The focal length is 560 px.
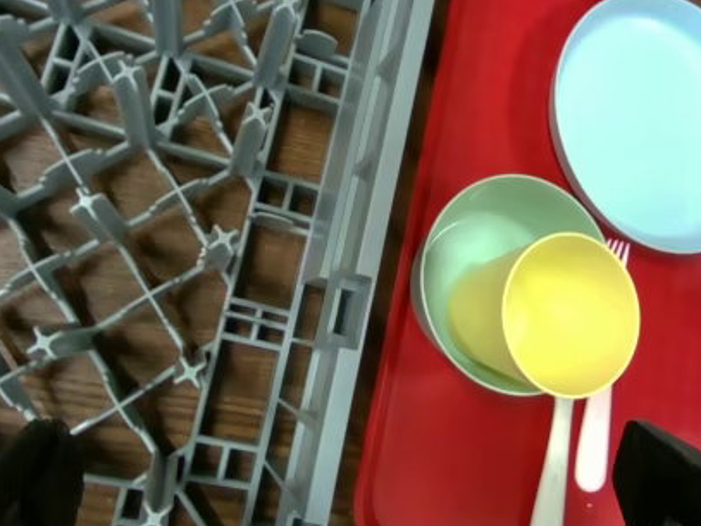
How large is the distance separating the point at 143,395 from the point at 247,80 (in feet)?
0.577

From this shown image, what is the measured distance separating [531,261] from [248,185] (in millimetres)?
157

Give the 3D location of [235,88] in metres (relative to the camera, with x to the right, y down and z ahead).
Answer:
(-0.061, -0.092, 0.294)

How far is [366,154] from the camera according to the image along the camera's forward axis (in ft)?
0.829

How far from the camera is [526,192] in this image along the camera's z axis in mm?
317

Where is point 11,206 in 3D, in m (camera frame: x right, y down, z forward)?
(-0.160, -0.027, 0.260)

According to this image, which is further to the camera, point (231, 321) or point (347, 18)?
point (347, 18)

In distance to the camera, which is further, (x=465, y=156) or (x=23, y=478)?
(x=465, y=156)

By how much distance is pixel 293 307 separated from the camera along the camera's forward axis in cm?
30.1

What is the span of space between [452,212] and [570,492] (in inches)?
7.64

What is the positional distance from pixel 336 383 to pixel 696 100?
1.195 feet

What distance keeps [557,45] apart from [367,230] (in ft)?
0.810

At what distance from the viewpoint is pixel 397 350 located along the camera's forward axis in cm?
32.5

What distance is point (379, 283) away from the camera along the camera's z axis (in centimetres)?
32.8

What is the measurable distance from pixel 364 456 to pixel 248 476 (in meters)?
0.063

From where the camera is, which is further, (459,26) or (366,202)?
(459,26)

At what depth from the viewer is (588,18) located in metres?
0.367

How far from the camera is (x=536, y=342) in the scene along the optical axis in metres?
0.317

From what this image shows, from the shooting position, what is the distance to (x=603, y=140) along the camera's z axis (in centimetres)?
38.2

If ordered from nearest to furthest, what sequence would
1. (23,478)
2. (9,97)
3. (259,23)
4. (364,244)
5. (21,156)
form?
(23,478), (364,244), (9,97), (21,156), (259,23)

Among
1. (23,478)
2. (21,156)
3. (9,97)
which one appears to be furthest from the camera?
(21,156)

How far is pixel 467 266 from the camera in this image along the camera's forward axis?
0.343 m

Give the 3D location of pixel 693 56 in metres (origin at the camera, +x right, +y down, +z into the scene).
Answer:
(0.253, -0.153, 0.406)
